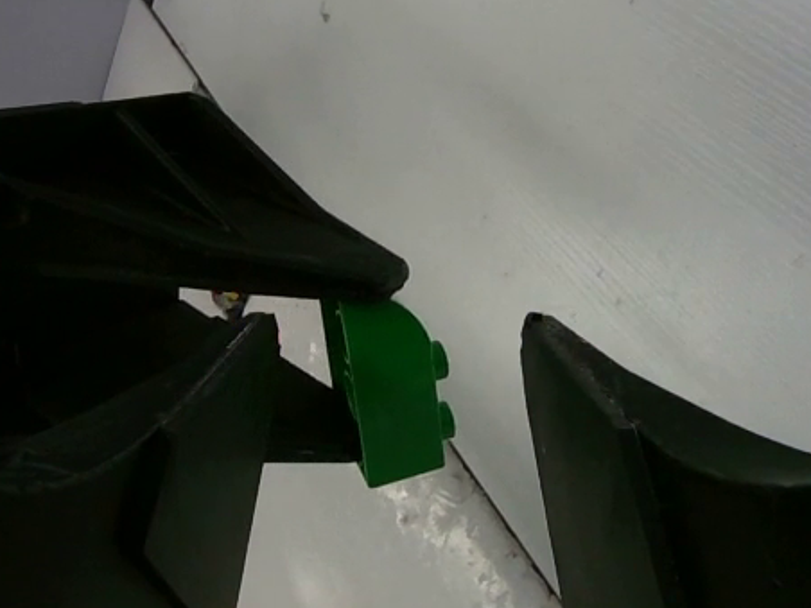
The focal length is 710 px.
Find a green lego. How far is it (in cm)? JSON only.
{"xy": [386, 363], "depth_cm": 15.8}
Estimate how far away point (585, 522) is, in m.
0.096
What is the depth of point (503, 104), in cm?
40.0
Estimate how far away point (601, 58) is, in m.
0.354
